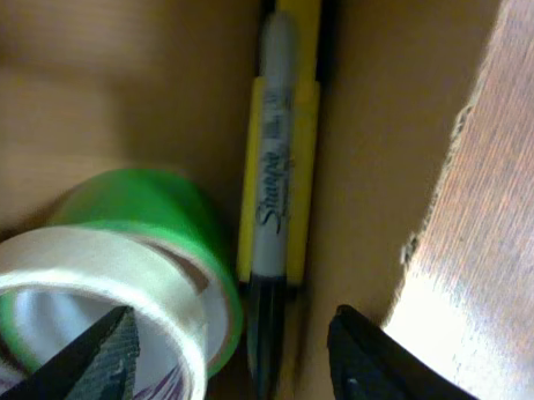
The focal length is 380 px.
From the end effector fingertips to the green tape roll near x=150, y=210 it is 6.0 centimeters.
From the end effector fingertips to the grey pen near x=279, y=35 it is 9.3 centimeters.
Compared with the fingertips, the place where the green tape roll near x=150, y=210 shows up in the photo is higher.
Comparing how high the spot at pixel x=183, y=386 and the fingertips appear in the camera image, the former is lower.
